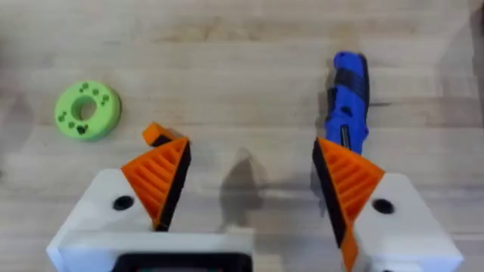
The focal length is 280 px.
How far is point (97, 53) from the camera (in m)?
0.43
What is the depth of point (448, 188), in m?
0.36
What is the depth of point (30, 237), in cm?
38.0
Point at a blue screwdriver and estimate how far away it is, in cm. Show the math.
Location: (349, 102)
Edges: (327, 101), (368, 103)
Size in the image = sqrt((368 - 327)^2 + (103 - 101)^2) = 41 px
True size ≈ 5.2 cm
Distance = focal length * true size / size in the image = 280 * 5.2 / 41 = 35.5 cm
